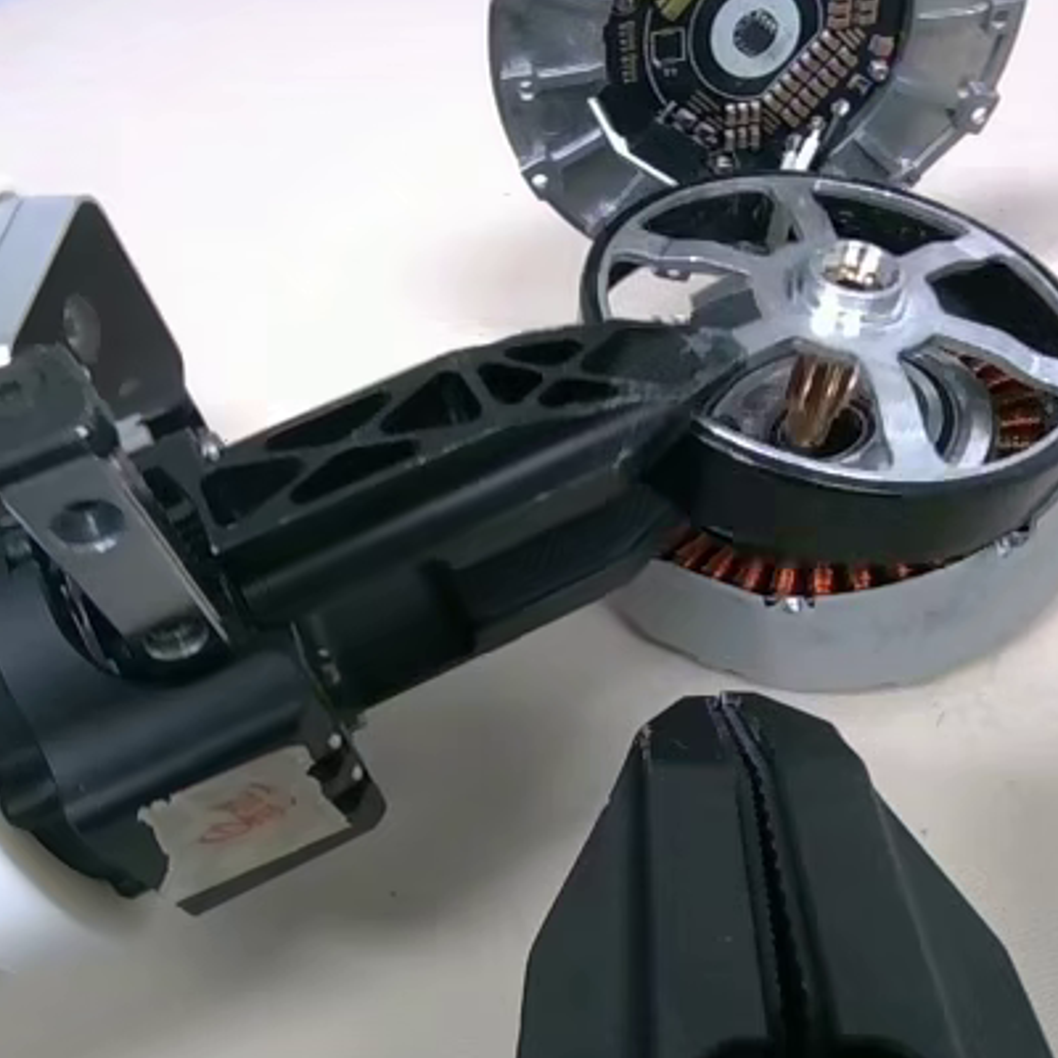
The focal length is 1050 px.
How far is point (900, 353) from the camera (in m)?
0.17
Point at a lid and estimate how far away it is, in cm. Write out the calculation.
Pixel: (638, 83)
Opposite edges: (498, 105), (995, 105)
Apparent span = 995 - 498 = 497 px
Real span: about 9.1 cm
Distance from the camera = focal length * real span / apparent span = 1050 * 9.1 / 497 = 19.2 cm
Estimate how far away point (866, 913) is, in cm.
6.6
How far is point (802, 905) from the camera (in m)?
0.07
